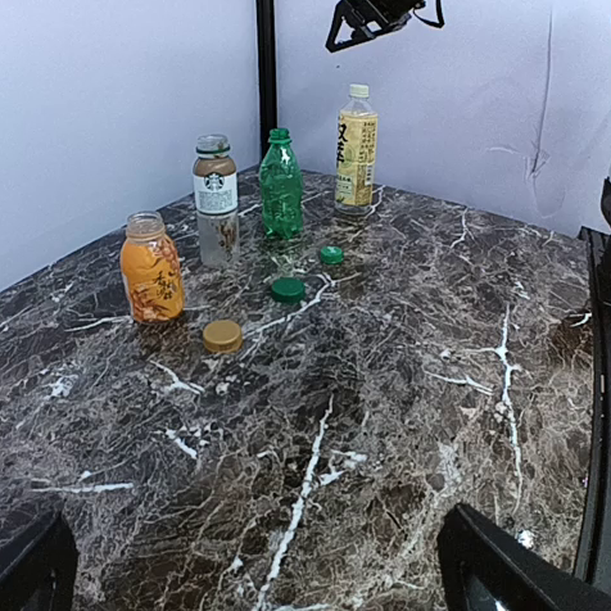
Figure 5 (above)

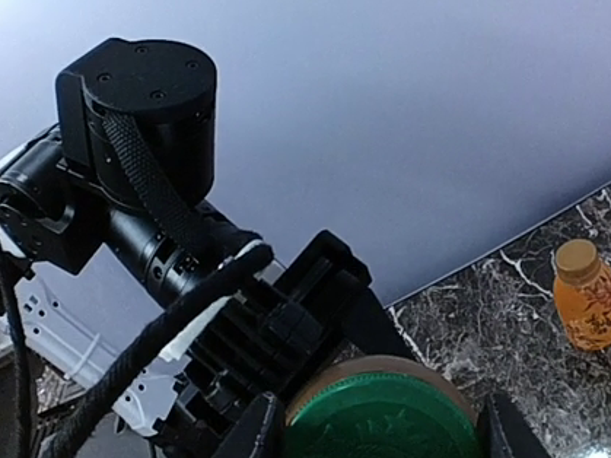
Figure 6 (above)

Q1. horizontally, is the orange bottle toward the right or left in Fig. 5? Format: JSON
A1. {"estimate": "left"}

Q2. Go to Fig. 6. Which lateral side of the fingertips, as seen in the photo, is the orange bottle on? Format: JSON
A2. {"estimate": "right"}

